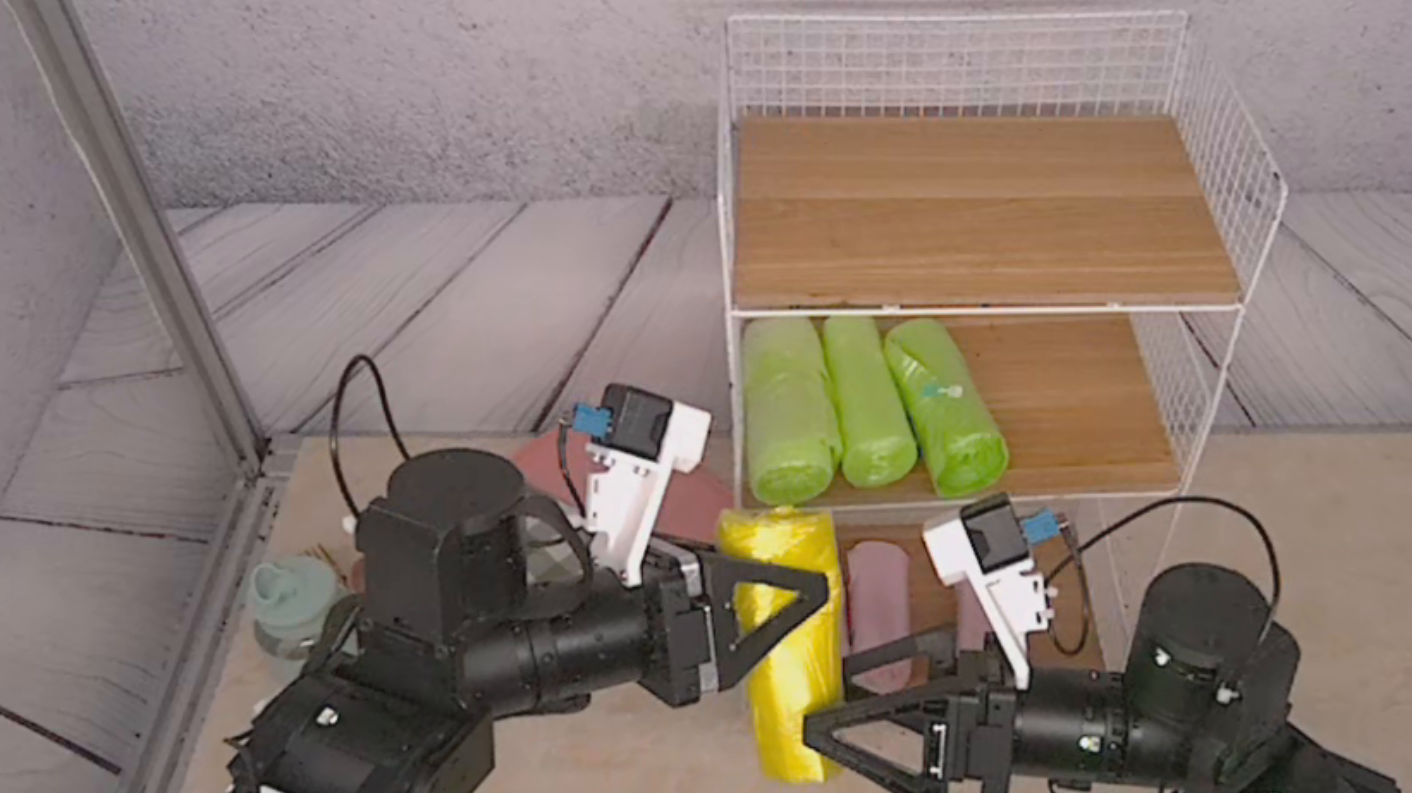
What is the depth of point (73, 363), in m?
0.991
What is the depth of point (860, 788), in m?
1.003
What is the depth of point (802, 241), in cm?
77.6
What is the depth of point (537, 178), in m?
1.074
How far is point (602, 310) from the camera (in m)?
1.166
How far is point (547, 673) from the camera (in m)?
0.589
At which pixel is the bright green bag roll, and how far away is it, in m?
(965, 454), 0.839 m
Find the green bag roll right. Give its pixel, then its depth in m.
(877, 448), 0.840 m
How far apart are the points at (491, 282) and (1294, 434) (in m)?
0.774
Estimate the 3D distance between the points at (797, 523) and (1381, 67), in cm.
67.0
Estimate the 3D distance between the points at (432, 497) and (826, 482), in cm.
35.6
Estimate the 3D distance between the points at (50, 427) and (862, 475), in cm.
59.9
